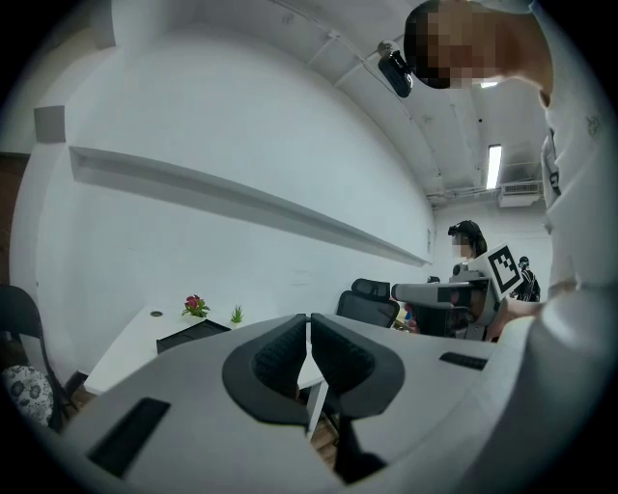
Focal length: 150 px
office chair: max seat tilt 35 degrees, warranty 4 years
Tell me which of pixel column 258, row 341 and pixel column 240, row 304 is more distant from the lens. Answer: pixel column 240, row 304
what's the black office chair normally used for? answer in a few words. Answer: sitting on
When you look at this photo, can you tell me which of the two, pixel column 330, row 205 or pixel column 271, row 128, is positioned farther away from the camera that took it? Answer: pixel column 330, row 205
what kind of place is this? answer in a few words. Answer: an indoor office-like room
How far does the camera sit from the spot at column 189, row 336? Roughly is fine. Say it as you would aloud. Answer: fourteen inches
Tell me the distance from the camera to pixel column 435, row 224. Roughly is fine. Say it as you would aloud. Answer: one hundred thirty-seven inches
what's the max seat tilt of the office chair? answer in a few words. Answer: 35 degrees
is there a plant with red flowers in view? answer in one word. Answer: yes
